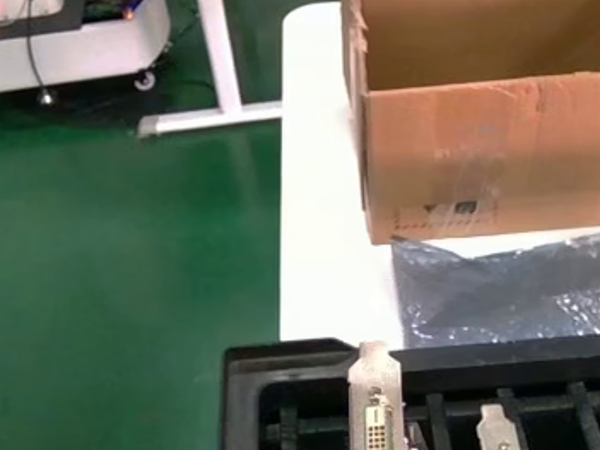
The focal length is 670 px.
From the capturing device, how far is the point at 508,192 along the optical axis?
57.7 cm

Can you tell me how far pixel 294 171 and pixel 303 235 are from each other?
0.095 meters

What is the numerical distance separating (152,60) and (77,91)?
0.295 m

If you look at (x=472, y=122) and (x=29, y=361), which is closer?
(x=472, y=122)

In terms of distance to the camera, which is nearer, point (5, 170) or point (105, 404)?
point (105, 404)

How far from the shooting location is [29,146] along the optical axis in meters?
1.984

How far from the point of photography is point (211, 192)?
1772mm

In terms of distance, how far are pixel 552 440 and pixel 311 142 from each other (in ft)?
1.487

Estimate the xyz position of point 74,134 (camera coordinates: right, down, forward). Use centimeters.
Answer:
(-65.0, -26.0, 200.6)

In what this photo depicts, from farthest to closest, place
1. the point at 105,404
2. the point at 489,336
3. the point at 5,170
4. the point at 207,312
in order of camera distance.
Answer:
the point at 5,170, the point at 207,312, the point at 105,404, the point at 489,336

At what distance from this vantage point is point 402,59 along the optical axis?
2.458ft

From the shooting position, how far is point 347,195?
67.4 centimetres

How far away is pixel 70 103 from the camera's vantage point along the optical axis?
212.2cm

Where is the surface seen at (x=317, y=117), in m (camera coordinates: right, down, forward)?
(0.021, -0.122, 0.776)

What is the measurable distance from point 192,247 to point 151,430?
0.486 meters

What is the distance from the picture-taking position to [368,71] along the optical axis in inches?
29.86

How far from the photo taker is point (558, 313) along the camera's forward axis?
0.508 metres

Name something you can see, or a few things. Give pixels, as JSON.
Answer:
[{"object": "graphics card", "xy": [378, 440]}]
